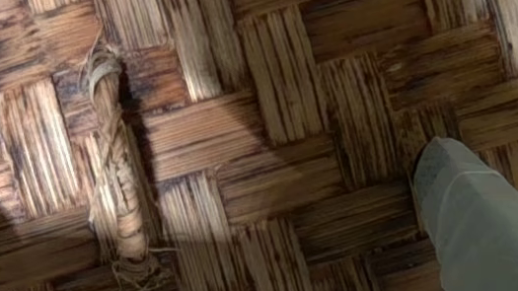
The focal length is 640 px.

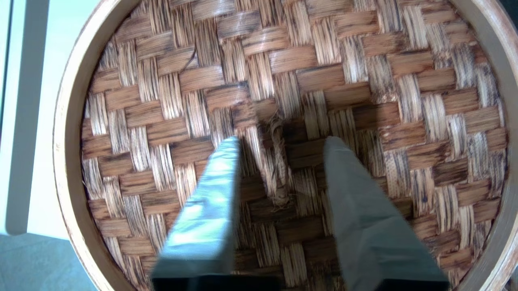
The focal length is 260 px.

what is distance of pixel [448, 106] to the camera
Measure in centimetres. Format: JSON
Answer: {"value_cm": 15}
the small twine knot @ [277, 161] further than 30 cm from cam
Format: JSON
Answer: {"value": false}
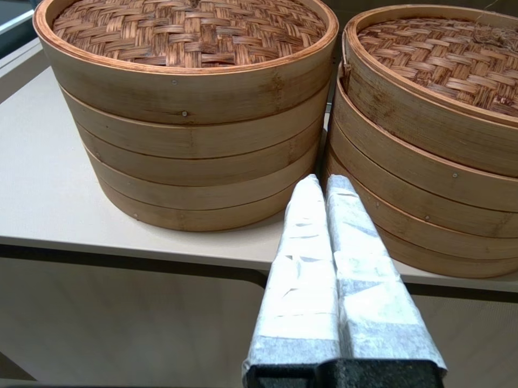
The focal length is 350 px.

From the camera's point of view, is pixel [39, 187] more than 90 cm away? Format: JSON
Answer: {"value": false}
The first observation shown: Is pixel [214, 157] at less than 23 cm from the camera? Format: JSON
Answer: {"value": true}
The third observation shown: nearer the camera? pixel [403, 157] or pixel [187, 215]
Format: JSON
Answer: {"value": "pixel [403, 157]"}
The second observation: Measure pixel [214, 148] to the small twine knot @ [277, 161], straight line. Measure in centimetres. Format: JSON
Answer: {"value_cm": 4}
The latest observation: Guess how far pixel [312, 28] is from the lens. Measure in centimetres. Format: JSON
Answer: {"value_cm": 31}
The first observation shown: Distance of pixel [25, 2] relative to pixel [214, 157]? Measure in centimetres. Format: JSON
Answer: {"value_cm": 5}
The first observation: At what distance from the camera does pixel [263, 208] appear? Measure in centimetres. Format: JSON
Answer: {"value_cm": 13}
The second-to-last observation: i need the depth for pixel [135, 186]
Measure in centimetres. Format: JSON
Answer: {"value_cm": 17}
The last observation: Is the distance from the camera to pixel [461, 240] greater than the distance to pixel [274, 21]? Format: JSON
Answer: {"value": false}
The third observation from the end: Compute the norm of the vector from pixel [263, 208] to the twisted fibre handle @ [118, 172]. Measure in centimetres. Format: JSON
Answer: {"value_cm": 3}
